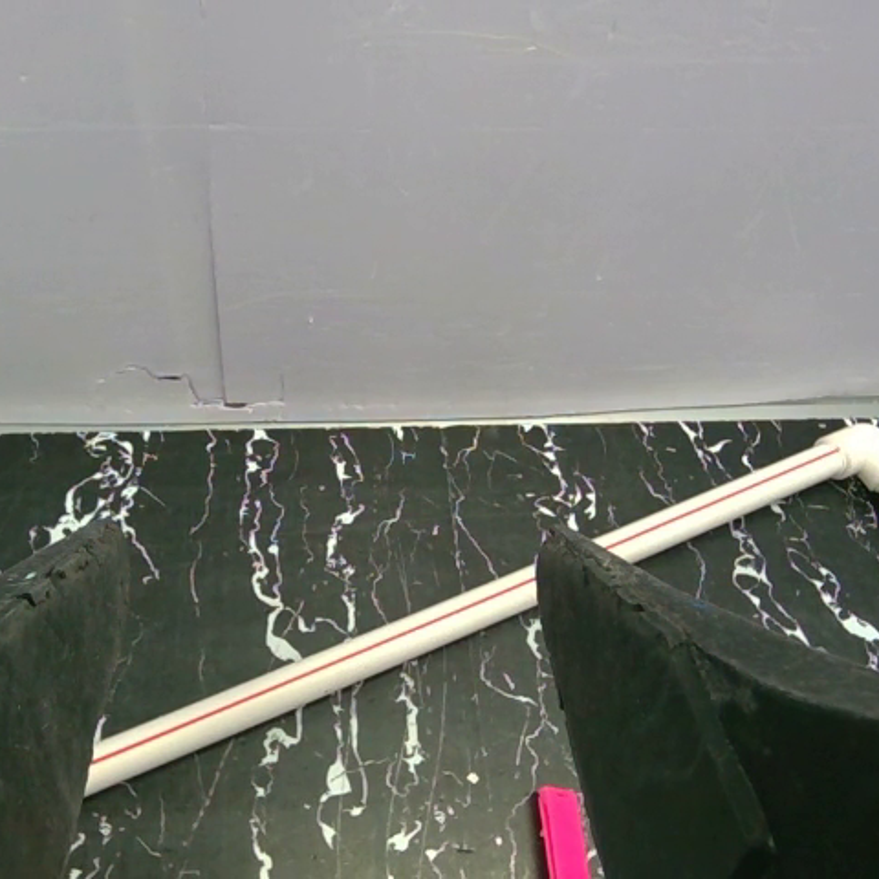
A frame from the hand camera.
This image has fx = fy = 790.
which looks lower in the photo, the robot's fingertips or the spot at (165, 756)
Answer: In the photo, the spot at (165, 756) appears lower than the robot's fingertips.
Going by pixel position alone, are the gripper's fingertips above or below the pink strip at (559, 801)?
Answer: The gripper's fingertips appear above the pink strip at (559, 801) in the image.
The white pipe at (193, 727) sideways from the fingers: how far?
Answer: I'd say 8.3 centimetres left.
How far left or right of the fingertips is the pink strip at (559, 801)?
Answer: 12.5 centimetres right, roughly.
